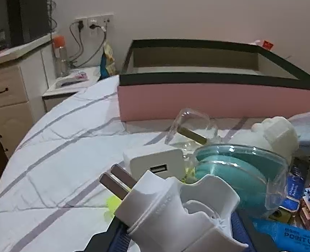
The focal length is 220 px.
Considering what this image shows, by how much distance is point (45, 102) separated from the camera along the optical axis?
1110 millimetres

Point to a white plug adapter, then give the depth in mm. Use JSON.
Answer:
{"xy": [181, 225], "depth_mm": 81}

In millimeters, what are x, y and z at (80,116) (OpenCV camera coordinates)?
(-98, -14, 281)

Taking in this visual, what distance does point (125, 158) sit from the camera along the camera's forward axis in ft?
0.520

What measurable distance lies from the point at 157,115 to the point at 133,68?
20.9 centimetres

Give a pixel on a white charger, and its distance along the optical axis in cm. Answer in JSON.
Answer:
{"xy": [154, 164], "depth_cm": 14.8}

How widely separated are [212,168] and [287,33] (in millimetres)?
1600

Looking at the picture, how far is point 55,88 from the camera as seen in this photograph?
1136 millimetres

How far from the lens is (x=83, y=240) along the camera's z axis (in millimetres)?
132

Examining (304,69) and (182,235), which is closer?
(182,235)

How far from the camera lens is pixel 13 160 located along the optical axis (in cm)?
21.0

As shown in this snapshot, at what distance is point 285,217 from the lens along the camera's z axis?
0.127 meters

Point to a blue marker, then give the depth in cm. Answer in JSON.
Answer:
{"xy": [304, 242], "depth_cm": 10.2}

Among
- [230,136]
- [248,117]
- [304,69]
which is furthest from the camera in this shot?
[304,69]

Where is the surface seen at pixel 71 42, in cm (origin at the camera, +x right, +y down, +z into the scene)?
(-54.5, -55.0, 130.1)

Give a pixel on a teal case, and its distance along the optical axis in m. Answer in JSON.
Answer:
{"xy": [239, 171], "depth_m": 0.120}

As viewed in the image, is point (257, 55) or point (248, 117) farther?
point (257, 55)

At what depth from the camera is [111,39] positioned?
4.336 feet

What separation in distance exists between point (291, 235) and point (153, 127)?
182 millimetres

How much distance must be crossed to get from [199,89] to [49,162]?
177 millimetres

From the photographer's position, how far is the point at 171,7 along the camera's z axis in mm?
1223
